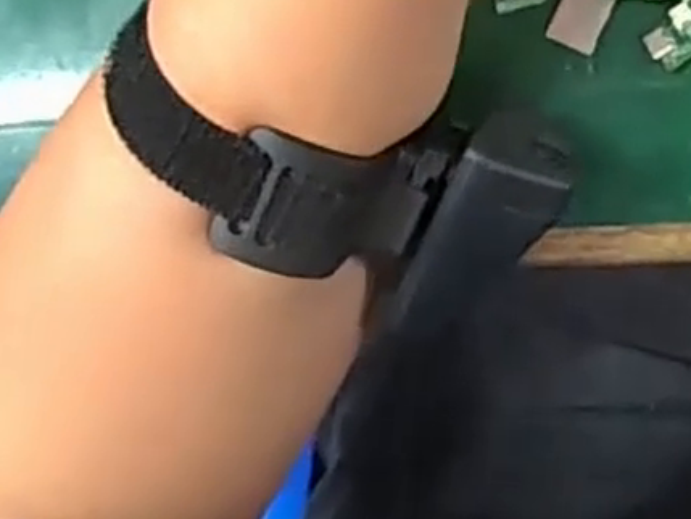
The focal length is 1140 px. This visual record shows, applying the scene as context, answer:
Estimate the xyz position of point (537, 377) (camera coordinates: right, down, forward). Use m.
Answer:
(0.073, 0.044, 0.430)

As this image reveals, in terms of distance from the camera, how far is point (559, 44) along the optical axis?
33.3 centimetres

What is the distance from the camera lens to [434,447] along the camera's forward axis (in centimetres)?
44.1

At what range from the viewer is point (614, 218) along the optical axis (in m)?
0.34

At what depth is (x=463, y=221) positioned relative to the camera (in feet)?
0.96

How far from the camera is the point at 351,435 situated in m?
0.48

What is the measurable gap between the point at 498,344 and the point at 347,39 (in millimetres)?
207

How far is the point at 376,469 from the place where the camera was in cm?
46.6

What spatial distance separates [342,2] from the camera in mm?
243

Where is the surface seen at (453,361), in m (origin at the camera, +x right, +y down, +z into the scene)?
(0.042, 0.038, 0.436)

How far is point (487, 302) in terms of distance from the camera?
0.43 meters

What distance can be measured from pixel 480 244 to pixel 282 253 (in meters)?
0.05

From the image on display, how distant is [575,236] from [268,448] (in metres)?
0.11

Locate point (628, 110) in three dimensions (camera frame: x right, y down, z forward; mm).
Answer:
(85, -44, 330)

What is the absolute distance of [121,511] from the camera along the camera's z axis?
1.074ft
